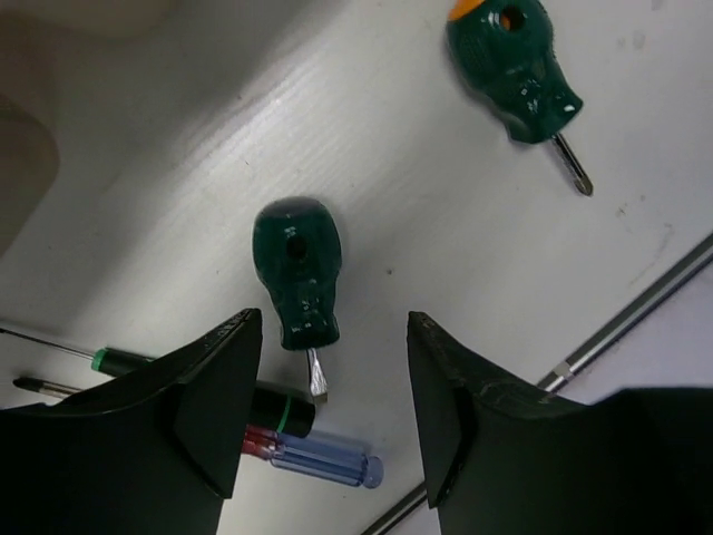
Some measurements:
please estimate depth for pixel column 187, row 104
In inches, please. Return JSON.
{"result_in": 6.6}
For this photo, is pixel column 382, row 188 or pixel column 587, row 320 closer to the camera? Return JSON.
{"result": "pixel column 382, row 188"}
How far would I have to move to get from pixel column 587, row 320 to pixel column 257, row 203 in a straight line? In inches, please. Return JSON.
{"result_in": 6.7}
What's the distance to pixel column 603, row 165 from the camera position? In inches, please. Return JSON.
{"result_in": 7.7}
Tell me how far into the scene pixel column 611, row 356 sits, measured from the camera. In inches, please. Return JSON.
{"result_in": 8.7}
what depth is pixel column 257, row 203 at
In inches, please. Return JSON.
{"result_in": 7.2}
